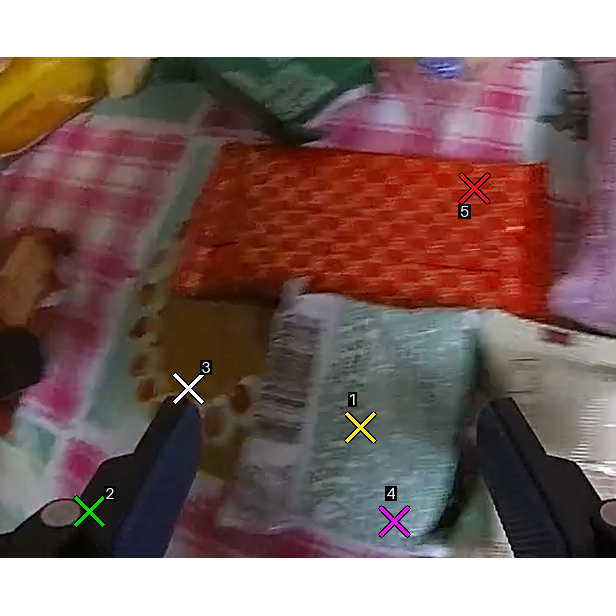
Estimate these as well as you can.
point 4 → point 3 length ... 8cm
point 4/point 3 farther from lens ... point 3
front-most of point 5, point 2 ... point 2
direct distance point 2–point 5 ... 14cm
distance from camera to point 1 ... 13cm
